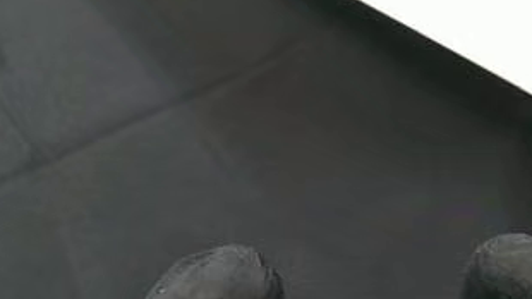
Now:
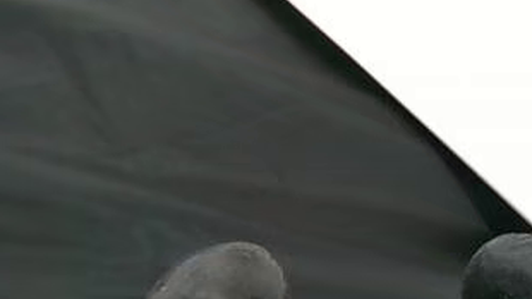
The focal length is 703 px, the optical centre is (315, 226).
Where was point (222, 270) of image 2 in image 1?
on the gripper
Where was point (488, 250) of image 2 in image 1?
on the gripper
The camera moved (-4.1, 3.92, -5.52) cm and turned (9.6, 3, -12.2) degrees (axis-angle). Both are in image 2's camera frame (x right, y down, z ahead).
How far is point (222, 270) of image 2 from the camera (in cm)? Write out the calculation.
Same point in image 1: it moves with the camera, so can't triangulate
Depth ≈ 8.6 cm
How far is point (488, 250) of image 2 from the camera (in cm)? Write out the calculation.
Same point in image 1: it moves with the camera, so can't triangulate
Depth ≈ 9.8 cm
